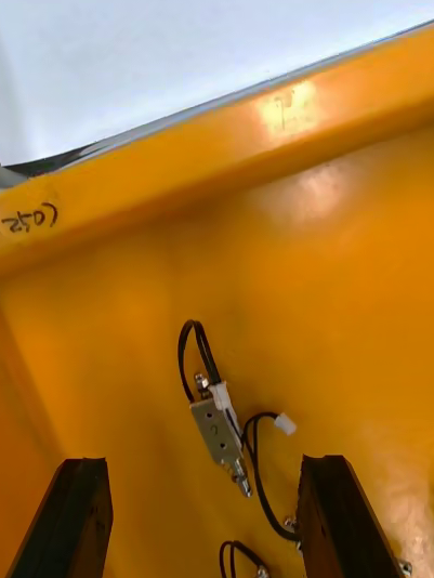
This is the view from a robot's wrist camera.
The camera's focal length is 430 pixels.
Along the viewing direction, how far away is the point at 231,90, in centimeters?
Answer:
Approximately 17 centimeters.
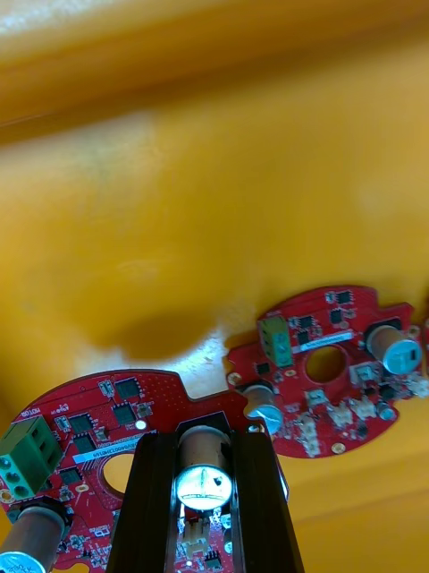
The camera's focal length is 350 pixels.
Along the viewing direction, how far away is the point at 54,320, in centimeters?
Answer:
Approximately 14 centimeters.
